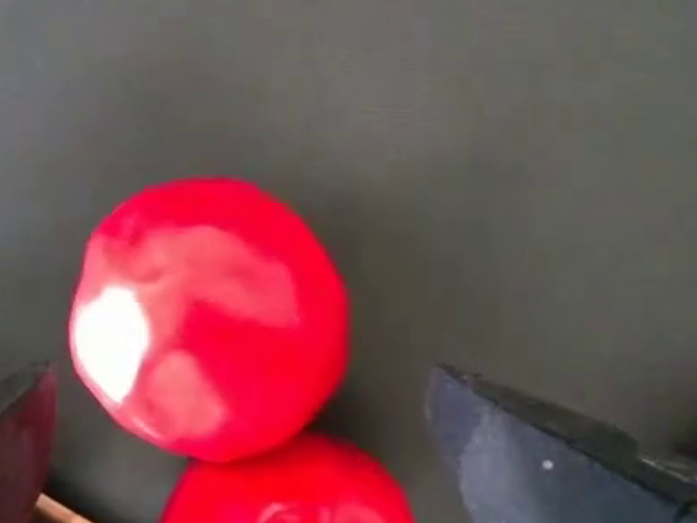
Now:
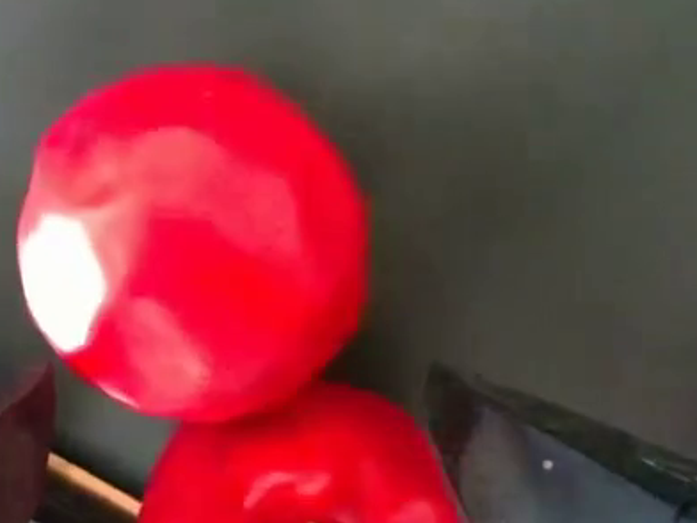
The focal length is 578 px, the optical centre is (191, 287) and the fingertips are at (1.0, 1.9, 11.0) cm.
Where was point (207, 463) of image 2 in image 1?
[216, 494]
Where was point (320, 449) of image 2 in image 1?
[310, 484]
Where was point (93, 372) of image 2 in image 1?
[131, 411]
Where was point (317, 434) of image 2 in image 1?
[306, 473]
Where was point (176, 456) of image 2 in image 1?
[189, 489]
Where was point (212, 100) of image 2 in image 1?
[240, 206]
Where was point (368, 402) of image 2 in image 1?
[348, 448]
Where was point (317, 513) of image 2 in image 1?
out of view
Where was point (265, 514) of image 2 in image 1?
out of view
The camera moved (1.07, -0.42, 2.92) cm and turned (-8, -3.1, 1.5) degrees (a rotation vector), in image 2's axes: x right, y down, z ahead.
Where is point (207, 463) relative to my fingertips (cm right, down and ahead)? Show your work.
Same point in image 1: (216, 494)
Lens distortion: small
With the camera's turn undone = (216, 494) rotated by (8, 3.1, -1.5) degrees = (250, 406)
Parallax in y = 406 − 463 = -57 px
Pixels from centre = 406 − 287 = 119 px
Depth = (focal length × move down − pixels from centre × move ahead) ÷ parallax = (578 × (-0.42) − 119 × 2.92) ÷ (-57) = (-242.76 − 347.48) ÷ (-57) = -590.24 ÷ (-57) = 10.4 cm
Right of the camera = (x − centre x) × depth ÷ focal length = (207 − 191) × 10.4 ÷ 578 = 0.3 cm
Down from the camera = (y − centre y) × depth ÷ focal length = (463 − 287) × 10.4 ÷ 578 = 3.2 cm
Offset = (right, down, depth) − fingertips = (0.3, 3.2, 10.4) − (1.0, 1.9, 11.0) = (-0.7, 1.3, -0.6) cm
If I closed now, would that point be between the fingertips? maybe
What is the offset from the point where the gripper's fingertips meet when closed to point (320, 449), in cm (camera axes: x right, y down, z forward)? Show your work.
Same point in image 1: (310, 484)
Lens distortion: small
With the camera's turn undone = (310, 484) rotated by (8, 3.1, -1.5) degrees = (342, 396)
Parallax in y = 396 − 449 = -53 px
Pixels from centre = 396 − 287 = 109 px
Depth = (focal length × move down − pixels from centre × move ahead) ÷ parallax = (578 × (-0.42) − 109 × 2.92) ÷ (-53) = (-242.76 − 318.28) ÷ (-53) = -561.04 ÷ (-53) = 10.6 cm
Right of the camera = (x − centre x) × depth ÷ focal length = (320 − 191) × 10.6 ÷ 578 = 2.4 cm
Down from the camera = (y − centre y) × depth ÷ focal length = (449 − 287) × 10.6 ÷ 578 = 3.0 cm
Offset = (right, down, depth) − fingertips = (2.4, 3.0, 10.6) − (1.0, 1.9, 11.0) = (1.4, 1.1, -0.4) cm
If I closed now, would that point be between the fingertips? yes
